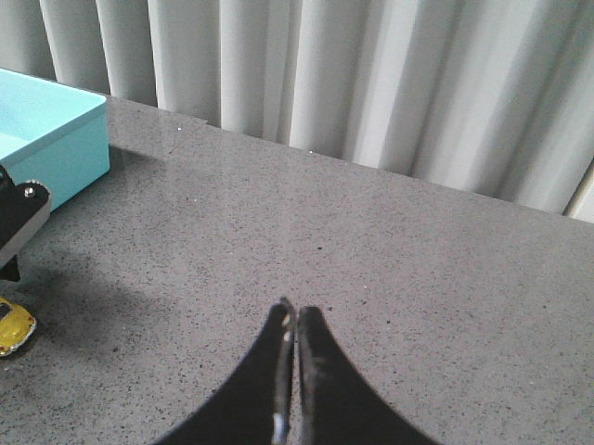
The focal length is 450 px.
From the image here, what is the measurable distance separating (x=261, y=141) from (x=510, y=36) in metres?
0.370

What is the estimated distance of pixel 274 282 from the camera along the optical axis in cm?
48.5

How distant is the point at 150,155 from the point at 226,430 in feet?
2.091

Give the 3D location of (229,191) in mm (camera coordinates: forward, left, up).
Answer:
(605, 94, 28)

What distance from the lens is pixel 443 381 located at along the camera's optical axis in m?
0.410

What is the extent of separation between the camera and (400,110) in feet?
2.068

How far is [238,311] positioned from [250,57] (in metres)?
0.390

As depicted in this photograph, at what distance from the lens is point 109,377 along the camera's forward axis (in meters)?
0.382

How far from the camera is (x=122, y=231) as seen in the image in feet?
1.724

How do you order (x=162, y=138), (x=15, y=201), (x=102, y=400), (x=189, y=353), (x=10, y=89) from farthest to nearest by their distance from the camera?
(x=162, y=138) → (x=10, y=89) → (x=189, y=353) → (x=102, y=400) → (x=15, y=201)

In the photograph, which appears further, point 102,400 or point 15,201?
point 102,400

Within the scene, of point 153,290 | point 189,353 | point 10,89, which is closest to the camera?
point 189,353

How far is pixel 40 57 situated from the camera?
78.6cm

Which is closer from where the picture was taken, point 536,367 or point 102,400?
point 102,400

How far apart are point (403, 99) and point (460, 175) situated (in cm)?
14.1

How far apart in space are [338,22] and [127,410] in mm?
504

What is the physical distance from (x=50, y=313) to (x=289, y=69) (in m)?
0.444

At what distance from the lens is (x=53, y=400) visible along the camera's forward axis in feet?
1.189

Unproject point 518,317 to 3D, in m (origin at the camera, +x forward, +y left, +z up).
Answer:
(0.476, -0.226, -0.109)

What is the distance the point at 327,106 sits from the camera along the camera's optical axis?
0.668 meters

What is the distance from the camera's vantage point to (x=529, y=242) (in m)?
0.577

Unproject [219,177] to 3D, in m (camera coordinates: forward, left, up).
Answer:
(0.631, 0.113, 0.049)

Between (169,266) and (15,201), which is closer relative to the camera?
(15,201)
